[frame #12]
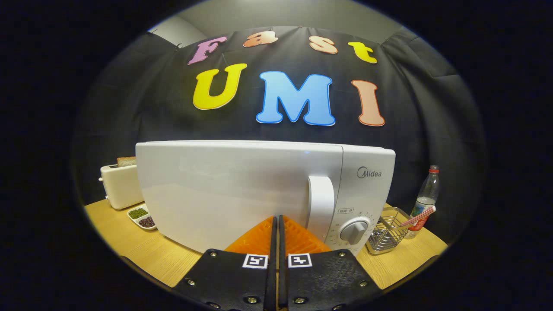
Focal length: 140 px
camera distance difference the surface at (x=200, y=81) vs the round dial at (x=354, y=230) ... 0.450 meters
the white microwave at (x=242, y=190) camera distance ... 0.134 meters
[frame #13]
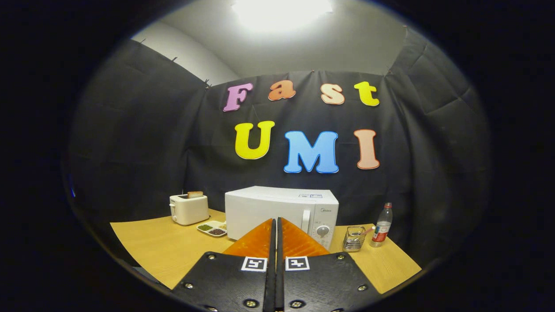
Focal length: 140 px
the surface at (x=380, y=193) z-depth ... 0.694 meters
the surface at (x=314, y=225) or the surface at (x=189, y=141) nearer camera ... the surface at (x=314, y=225)
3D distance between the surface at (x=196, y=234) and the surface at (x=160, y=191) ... 0.617 meters
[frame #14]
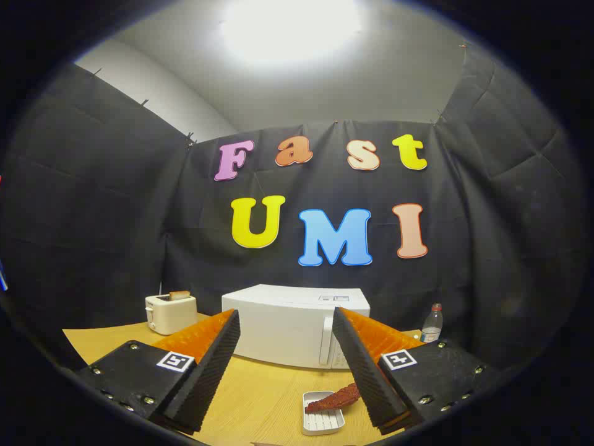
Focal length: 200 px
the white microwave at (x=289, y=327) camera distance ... 0.434 meters
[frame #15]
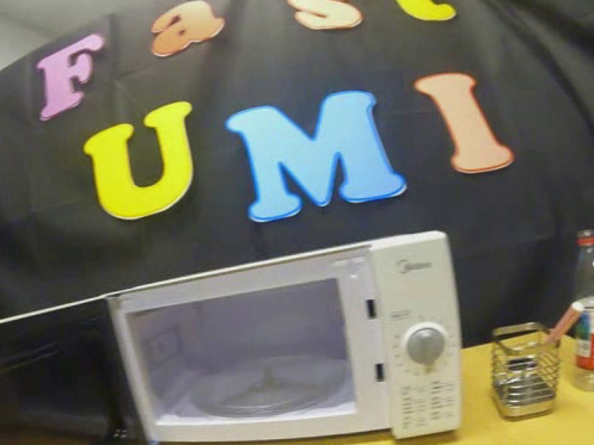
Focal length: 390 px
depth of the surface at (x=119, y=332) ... 0.385 meters
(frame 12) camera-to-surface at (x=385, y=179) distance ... 0.122 meters
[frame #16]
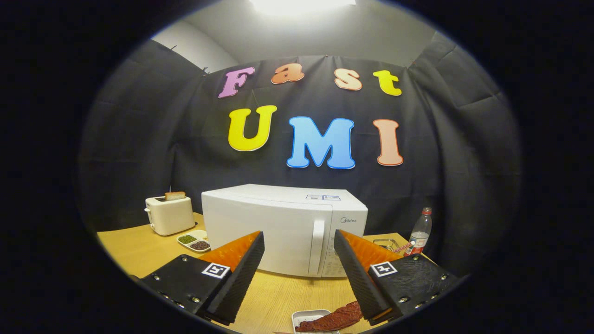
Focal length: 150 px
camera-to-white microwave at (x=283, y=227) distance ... 0.286 meters
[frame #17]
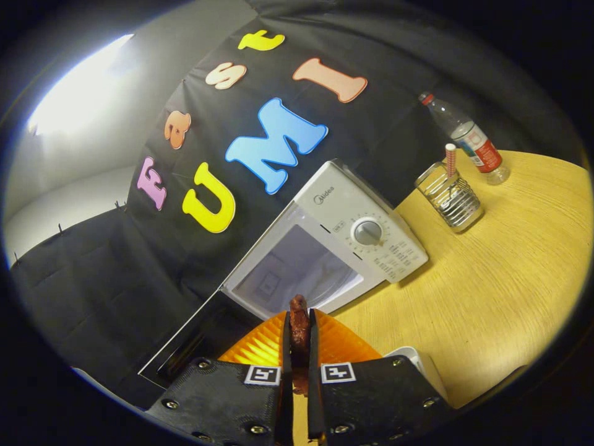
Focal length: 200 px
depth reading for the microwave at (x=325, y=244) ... 0.289 meters
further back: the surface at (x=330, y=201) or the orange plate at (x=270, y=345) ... the surface at (x=330, y=201)
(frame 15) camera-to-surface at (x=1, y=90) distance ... 1.066 meters
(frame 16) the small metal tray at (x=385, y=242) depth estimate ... 0.365 meters
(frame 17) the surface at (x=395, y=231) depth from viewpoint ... 0.262 meters
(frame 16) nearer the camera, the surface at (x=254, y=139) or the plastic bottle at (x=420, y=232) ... the plastic bottle at (x=420, y=232)
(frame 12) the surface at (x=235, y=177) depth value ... 0.132 meters
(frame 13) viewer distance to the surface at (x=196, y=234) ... 0.456 meters
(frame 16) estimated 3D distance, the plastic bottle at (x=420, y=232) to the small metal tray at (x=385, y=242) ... 0.117 meters
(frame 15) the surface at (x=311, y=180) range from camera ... 0.830 meters
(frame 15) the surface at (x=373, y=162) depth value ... 0.823 meters
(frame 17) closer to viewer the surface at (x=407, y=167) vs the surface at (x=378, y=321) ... the surface at (x=378, y=321)
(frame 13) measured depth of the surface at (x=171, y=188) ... 0.875 meters
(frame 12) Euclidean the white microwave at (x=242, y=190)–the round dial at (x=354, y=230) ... 0.133 meters
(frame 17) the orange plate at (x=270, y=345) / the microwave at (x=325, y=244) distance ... 0.214 meters
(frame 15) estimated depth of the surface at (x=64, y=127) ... 0.980 meters
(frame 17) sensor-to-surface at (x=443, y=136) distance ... 0.495 meters
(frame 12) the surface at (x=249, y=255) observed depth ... 0.066 meters
